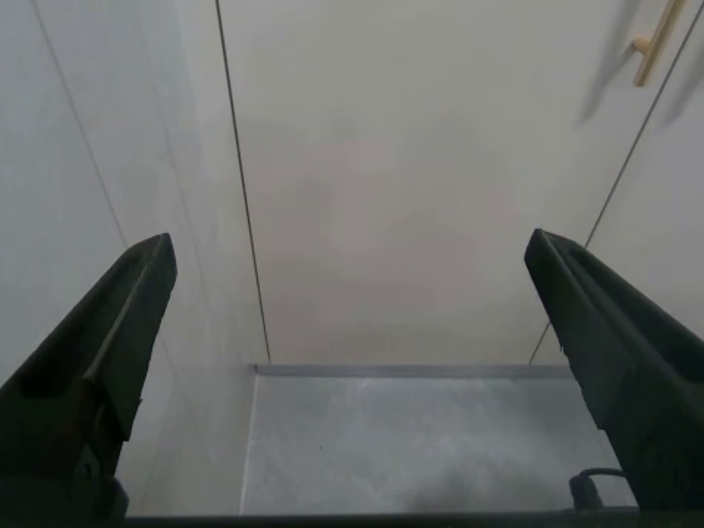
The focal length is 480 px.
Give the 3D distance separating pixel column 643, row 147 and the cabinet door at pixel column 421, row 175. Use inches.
Around 8.7 in.

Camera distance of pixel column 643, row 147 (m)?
Around 0.498 m.

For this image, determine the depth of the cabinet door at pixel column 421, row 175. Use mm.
Around 502 mm.

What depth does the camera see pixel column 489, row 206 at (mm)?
Around 536 mm.

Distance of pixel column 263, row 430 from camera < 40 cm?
No.

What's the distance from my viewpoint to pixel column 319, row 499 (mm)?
Around 679 mm.

